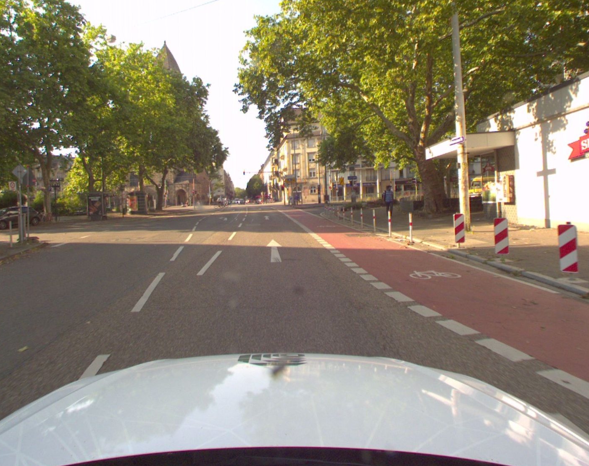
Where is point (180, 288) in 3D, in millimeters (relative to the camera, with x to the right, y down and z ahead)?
(-1916, 892, 6717)

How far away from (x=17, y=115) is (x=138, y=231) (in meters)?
14.6

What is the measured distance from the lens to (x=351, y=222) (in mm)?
22811

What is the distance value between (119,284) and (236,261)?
2.93 meters

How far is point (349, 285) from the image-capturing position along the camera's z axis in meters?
6.96

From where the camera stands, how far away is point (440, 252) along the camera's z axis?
408 inches

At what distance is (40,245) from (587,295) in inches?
612

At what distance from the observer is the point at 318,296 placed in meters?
6.29

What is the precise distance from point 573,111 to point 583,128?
2.17 ft

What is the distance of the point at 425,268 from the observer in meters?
8.44

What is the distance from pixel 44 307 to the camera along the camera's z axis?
564cm

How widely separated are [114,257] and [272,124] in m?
18.9

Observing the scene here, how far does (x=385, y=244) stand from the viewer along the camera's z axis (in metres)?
12.4

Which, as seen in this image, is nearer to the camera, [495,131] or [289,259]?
[289,259]

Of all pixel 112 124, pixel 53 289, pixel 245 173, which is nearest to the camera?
pixel 53 289

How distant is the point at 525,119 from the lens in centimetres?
1475

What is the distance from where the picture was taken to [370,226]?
19.7m

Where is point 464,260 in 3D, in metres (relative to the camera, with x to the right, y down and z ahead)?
(3.69, 0.57, 9.38)

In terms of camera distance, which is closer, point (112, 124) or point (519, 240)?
point (519, 240)

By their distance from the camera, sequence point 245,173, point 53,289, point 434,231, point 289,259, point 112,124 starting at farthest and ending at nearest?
point 245,173
point 112,124
point 434,231
point 289,259
point 53,289

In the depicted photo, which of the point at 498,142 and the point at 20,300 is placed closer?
the point at 20,300

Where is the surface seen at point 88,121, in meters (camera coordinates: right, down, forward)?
(-16.68, -8.83, 31.02)

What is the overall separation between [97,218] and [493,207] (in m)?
30.4
